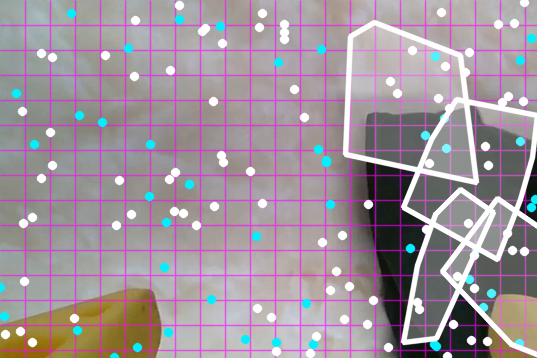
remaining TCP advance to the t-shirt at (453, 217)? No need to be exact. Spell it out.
Fourteen centimetres
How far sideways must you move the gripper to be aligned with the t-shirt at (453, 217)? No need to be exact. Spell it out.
Right seven centimetres
